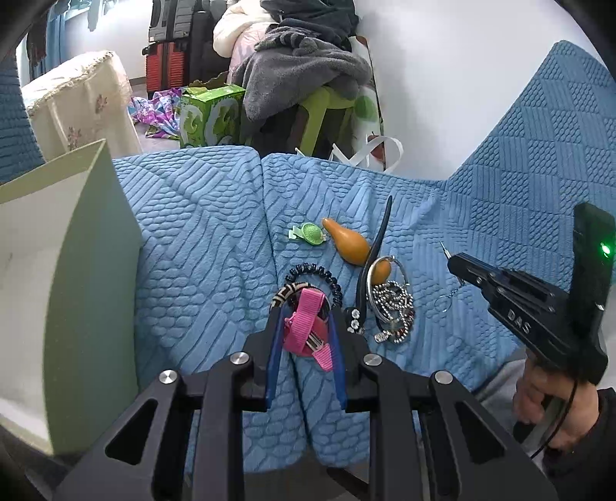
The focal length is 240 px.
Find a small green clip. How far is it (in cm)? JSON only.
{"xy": [310, 233], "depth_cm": 23.1}
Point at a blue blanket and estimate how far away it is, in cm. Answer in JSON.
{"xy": [200, 239], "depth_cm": 20.6}
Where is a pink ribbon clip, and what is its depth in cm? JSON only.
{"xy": [304, 324], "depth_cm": 11.4}
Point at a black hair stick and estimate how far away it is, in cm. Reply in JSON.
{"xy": [379, 239], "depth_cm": 22.7}
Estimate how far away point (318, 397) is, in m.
0.156
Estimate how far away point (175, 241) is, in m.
0.198
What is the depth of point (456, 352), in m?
0.215
